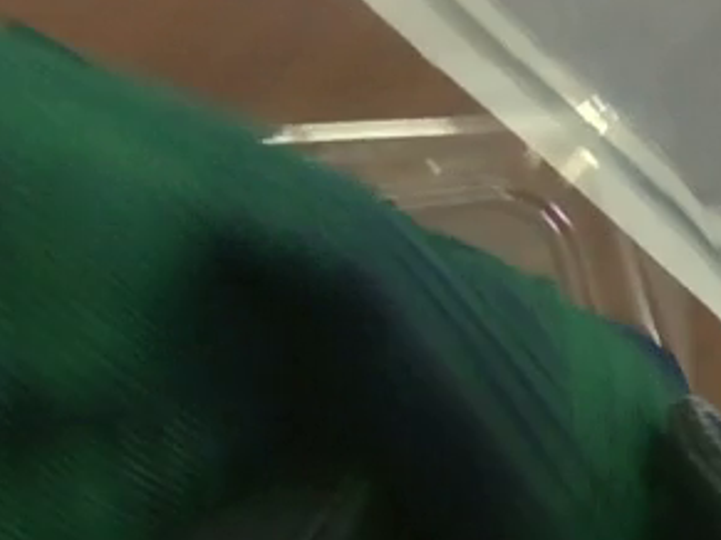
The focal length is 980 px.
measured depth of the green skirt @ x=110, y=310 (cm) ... 11.8
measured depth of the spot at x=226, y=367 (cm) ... 12.3
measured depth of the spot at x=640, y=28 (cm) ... 31.4
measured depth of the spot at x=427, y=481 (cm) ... 11.3
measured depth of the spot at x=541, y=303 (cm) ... 12.2
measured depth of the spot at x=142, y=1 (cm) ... 32.0
